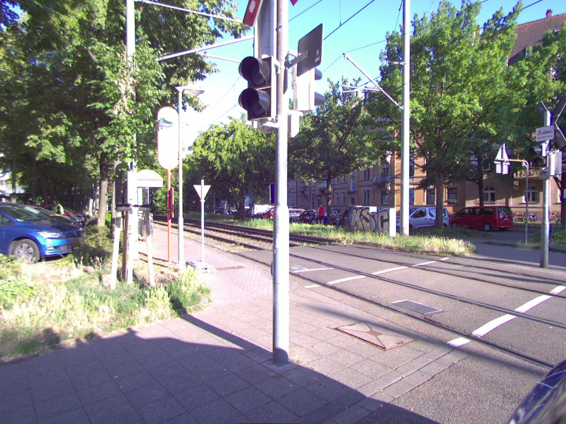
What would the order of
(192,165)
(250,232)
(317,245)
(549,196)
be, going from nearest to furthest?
1. (317,245)
2. (250,232)
3. (549,196)
4. (192,165)

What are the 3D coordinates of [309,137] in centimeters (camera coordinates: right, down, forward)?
(223, -614, 3034)

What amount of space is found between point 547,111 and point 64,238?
30807mm

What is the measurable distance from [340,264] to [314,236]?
25.6ft

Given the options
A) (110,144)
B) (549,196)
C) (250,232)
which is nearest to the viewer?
(110,144)

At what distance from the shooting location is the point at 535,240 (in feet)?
51.5

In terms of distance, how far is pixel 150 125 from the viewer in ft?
20.1

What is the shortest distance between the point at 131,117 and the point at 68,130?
415 inches

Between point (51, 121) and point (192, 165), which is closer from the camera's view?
point (51, 121)

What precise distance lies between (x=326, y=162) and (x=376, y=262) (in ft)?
65.2

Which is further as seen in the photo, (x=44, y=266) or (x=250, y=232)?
(x=250, y=232)

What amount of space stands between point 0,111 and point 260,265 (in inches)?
636

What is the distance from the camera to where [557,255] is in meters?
11.5

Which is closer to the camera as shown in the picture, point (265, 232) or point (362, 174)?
point (265, 232)

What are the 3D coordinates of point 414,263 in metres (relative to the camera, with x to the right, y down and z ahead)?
(3.41, 1.28, 9.34)

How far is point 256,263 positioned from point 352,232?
317 inches

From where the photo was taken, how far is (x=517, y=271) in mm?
8223

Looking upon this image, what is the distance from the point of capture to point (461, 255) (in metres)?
10.3

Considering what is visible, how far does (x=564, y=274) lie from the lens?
7970mm

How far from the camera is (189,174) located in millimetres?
58178

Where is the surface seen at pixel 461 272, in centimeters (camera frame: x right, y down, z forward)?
(400, 132, 812)

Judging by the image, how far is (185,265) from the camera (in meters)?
8.19

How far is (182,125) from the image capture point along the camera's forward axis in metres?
7.81
